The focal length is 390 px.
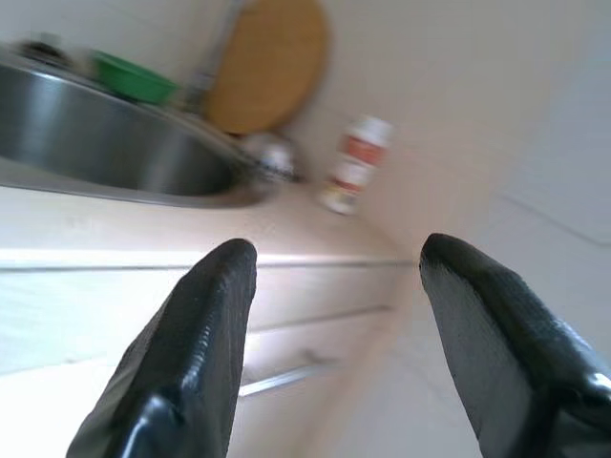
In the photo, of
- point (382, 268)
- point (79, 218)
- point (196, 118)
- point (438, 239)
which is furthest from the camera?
point (196, 118)

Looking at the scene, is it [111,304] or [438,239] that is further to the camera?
[111,304]

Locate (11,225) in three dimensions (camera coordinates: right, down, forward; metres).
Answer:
(-0.148, 0.002, 0.192)

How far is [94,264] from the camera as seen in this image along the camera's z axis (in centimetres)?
22.8

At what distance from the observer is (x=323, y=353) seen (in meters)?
0.46

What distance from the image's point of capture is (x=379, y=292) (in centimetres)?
47.6

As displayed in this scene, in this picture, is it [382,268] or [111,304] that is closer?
[111,304]

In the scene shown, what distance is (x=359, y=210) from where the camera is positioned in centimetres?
54.7

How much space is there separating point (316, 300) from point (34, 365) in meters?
0.24

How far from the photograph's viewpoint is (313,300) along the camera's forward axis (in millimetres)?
393

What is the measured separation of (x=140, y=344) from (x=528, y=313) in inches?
2.46

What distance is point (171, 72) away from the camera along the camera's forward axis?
0.79 m

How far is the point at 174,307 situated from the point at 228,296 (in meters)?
0.01

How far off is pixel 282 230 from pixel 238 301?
286mm

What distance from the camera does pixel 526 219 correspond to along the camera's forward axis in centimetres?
41.6

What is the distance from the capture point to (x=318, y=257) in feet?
1.19

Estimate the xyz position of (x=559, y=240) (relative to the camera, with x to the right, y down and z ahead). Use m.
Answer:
(0.263, 0.019, 0.393)

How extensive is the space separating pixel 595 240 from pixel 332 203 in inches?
11.24

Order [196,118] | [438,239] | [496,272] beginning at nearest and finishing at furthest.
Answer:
[496,272]
[438,239]
[196,118]

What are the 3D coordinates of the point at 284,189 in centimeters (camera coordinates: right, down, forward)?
(-2.7, -4.3, 50.2)

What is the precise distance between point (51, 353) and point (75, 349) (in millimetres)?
14

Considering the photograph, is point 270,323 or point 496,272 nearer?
point 496,272

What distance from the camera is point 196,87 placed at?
77.3cm
